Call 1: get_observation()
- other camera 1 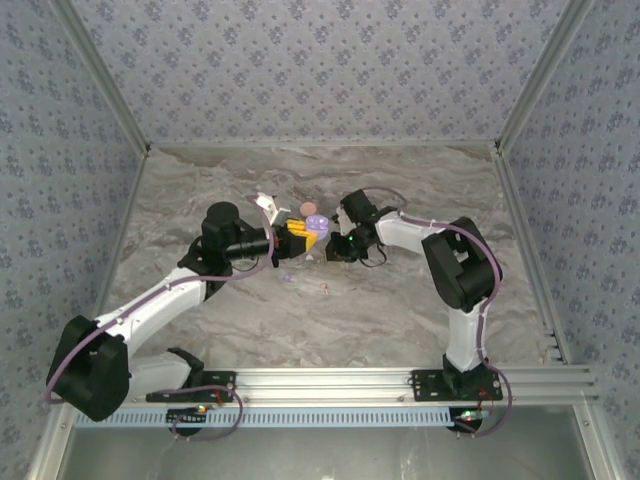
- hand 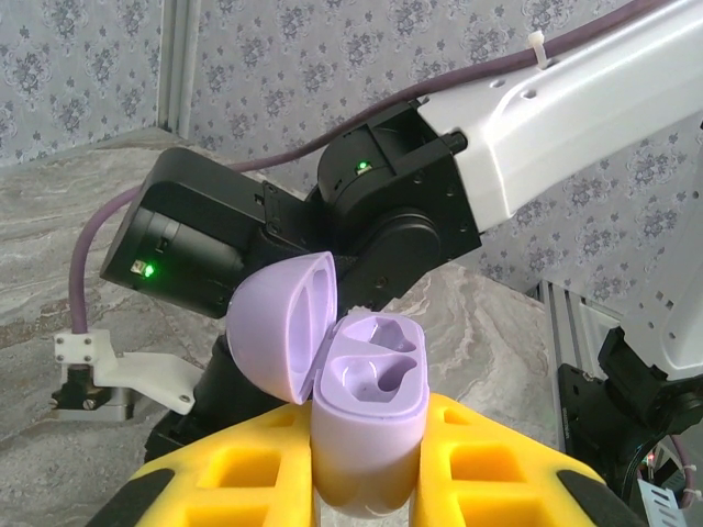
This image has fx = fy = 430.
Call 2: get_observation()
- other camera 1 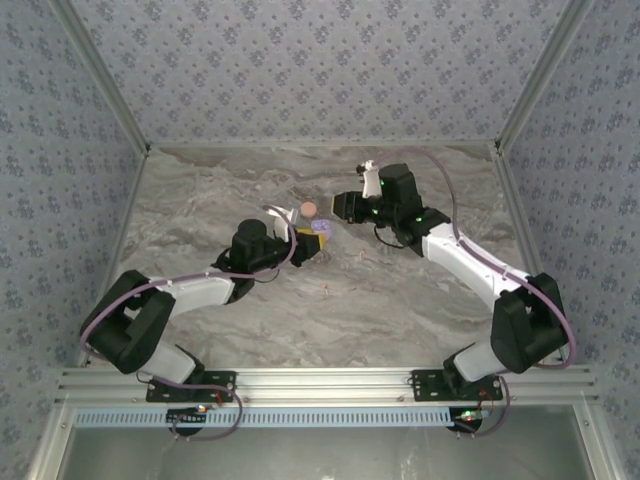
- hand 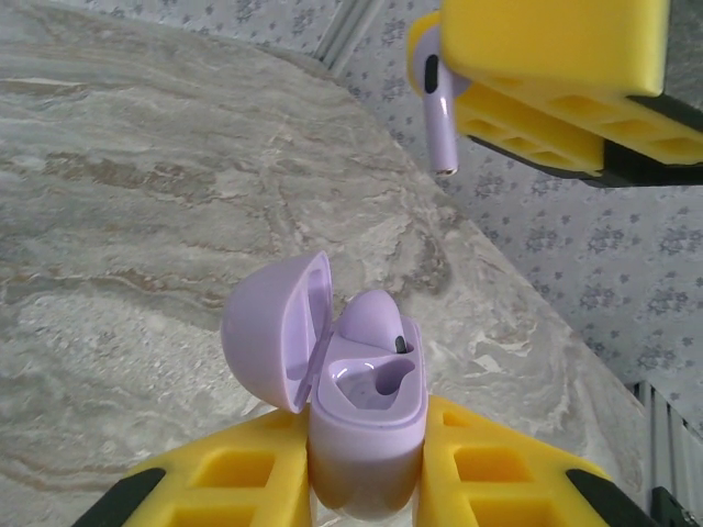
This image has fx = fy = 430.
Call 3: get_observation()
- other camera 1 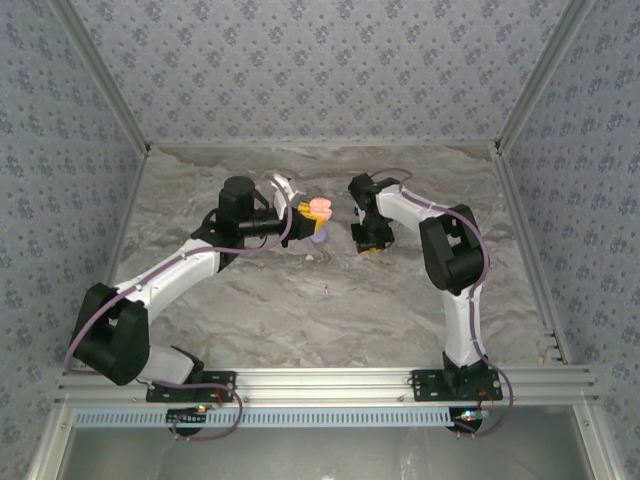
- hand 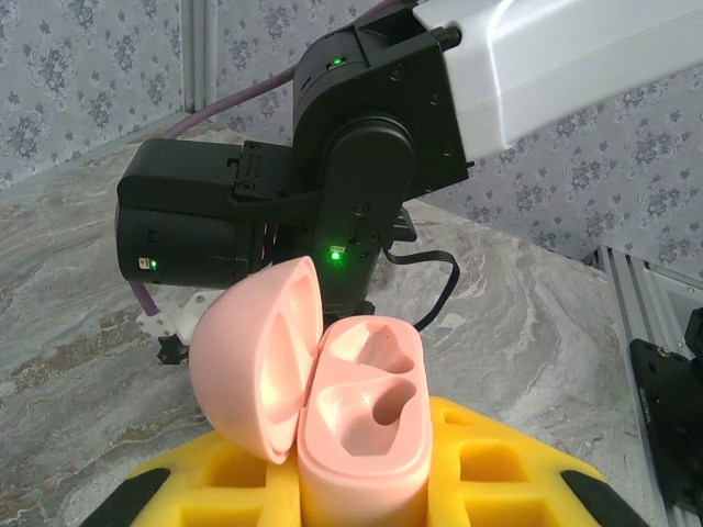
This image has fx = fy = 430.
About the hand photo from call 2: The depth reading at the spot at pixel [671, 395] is 616 mm.
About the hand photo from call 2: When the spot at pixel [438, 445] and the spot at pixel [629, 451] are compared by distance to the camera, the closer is the spot at pixel [438, 445].
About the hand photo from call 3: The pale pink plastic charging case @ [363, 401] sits 74 mm from the camera.
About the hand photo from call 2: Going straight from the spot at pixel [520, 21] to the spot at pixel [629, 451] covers 540 mm.
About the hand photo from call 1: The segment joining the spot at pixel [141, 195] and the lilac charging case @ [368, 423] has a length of 159 mm.
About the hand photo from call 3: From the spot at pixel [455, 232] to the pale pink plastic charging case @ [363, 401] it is 567 mm.
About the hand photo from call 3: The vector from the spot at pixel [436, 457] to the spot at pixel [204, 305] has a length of 253 mm.
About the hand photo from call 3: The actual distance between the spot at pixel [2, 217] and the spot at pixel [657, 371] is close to 728 mm.
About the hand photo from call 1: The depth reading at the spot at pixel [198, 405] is 227 mm.
